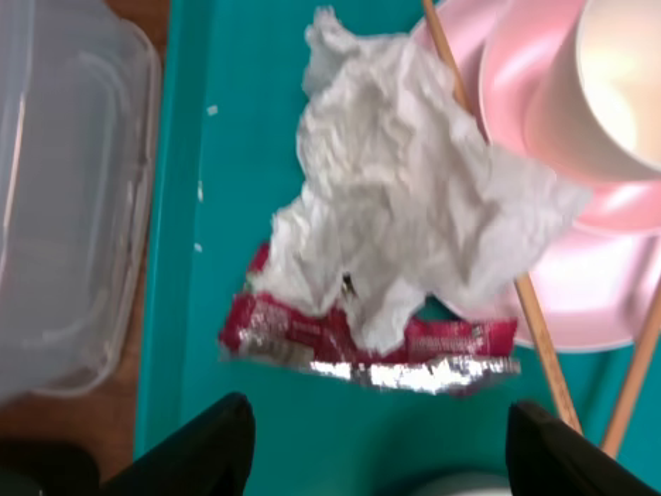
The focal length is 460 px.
Moving straight along its axis, the tool tip reaches the level of the plate at <596, 273> after 13 cm.
The side offset from the fingertips to the plate at <596, 273> works out to 11 cm right.
